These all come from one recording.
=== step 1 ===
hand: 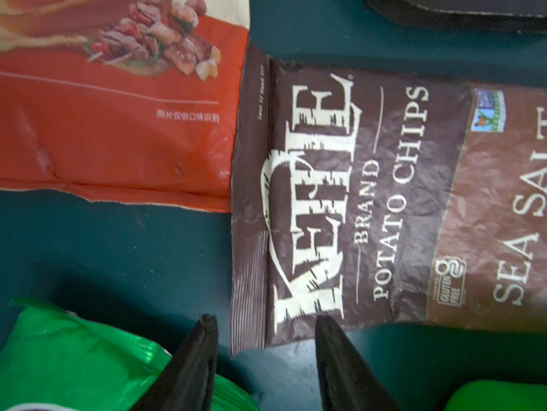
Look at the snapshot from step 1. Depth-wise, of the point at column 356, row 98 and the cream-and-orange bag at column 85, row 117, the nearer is the cream-and-orange bag at column 85, row 117.
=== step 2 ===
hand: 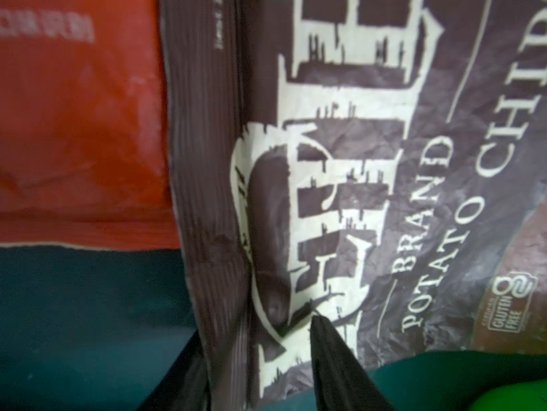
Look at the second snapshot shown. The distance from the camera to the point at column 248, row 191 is 6.9 cm.
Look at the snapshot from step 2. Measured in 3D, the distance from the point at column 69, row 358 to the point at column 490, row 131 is 16.5 cm.
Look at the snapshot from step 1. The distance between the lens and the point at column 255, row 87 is 12.8 cm.
